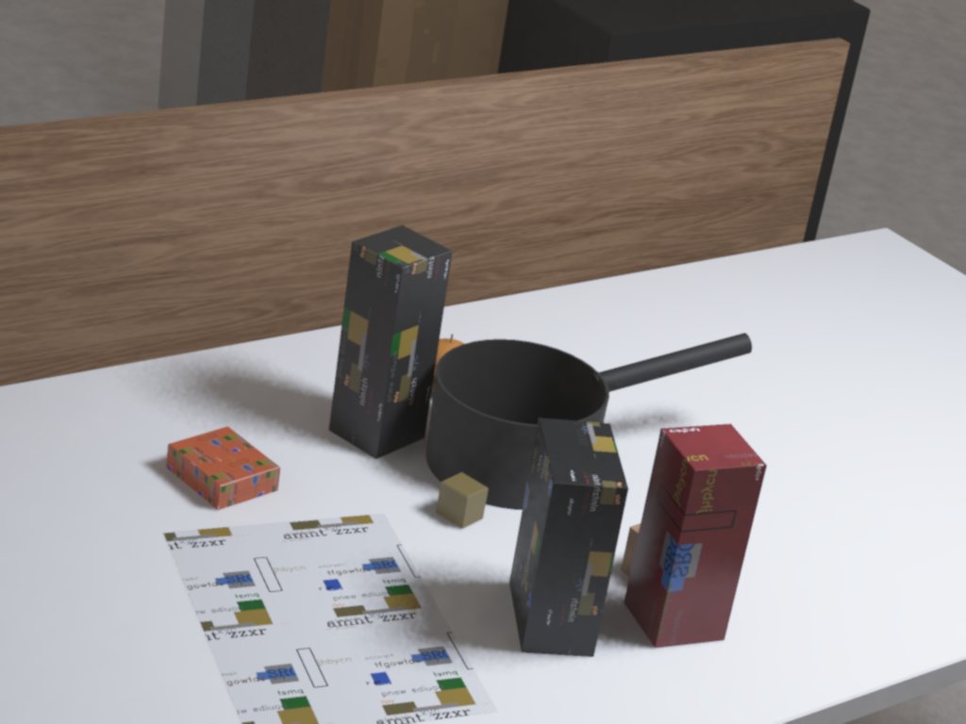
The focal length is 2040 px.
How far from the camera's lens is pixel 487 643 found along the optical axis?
1752 mm

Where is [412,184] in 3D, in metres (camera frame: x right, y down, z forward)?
(-0.082, -0.208, 2.388)

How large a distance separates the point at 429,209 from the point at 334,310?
165 mm

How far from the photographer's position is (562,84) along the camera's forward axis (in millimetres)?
2447

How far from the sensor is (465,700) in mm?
1678

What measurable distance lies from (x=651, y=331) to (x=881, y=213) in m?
3.02

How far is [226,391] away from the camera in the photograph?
6.777 ft

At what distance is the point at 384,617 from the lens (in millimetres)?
1763

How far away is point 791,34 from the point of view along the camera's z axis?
365.5 centimetres

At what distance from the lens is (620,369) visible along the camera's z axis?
201.6 centimetres

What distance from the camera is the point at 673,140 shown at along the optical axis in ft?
8.53

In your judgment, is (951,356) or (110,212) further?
(951,356)

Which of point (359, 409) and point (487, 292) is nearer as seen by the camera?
point (359, 409)

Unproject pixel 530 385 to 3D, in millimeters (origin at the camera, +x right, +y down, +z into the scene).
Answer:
(48, 23, 2066)

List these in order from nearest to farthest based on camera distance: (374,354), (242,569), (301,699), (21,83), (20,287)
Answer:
(301,699)
(242,569)
(374,354)
(20,287)
(21,83)

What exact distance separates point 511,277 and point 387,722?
1001mm

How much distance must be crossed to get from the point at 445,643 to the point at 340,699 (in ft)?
0.41
